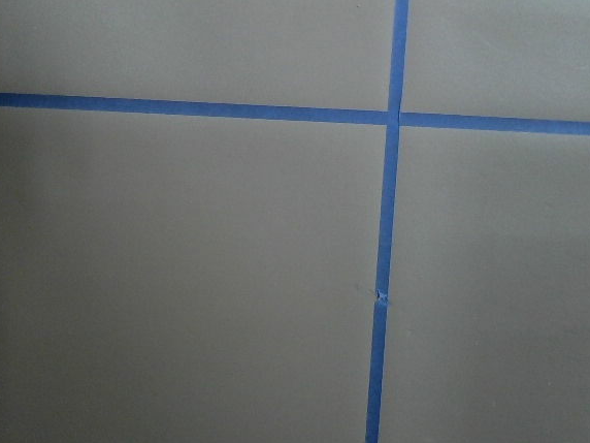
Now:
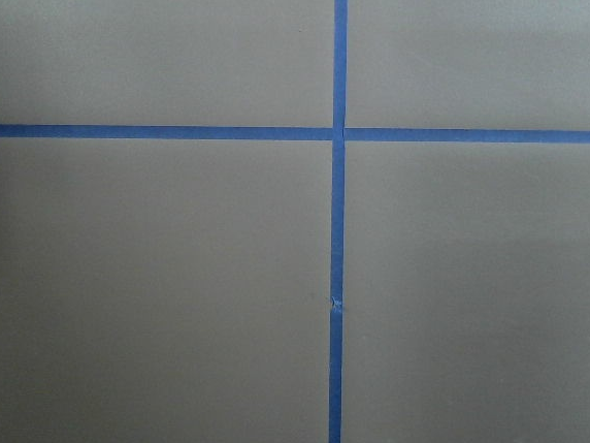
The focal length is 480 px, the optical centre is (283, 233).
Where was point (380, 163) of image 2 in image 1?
[435, 151]
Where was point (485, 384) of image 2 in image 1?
[531, 386]
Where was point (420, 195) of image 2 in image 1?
[476, 187]
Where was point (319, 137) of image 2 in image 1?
[372, 121]
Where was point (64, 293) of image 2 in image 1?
[100, 273]
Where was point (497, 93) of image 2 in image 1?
[564, 81]
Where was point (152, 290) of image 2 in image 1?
[191, 274]
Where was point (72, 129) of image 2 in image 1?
[114, 102]
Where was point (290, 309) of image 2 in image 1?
[333, 299]
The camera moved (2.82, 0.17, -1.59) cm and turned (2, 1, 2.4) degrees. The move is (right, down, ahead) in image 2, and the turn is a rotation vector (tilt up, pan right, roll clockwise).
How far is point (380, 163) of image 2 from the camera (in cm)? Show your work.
Match in image 1: (435, 151)
Lens distortion: small
Corrected for the turn = (435, 151) rotated by (-2, -1, -2.4) degrees = (422, 162)
Disparity in x = 422 - 380 = 42 px
Pixels from centre = 422 - 283 = 139 px
Depth = (focal length * move right - pixels from centre * move ahead) / disparity = (480 * 2.82 - 139 * (-1.59)) / 42 = (1353.6 - (-221.01)) / 42 = 1574.61 / 42 = 37.5 cm
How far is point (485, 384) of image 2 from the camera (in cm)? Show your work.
Match in image 1: (531, 386)
Lens distortion: small
Corrected for the turn = (531, 386) rotated by (-2, -1, -2.4) degrees = (530, 393)
Disparity in x = 530 - 485 = 45 px
Pixels from centre = 530 - 283 = 247 px
Depth = (focal length * move right - pixels from centre * move ahead) / disparity = (480 * 2.82 - 247 * (-1.59)) / 45 = (1353.6 - (-392.73)) / 45 = 1746.33 / 45 = 38.8 cm
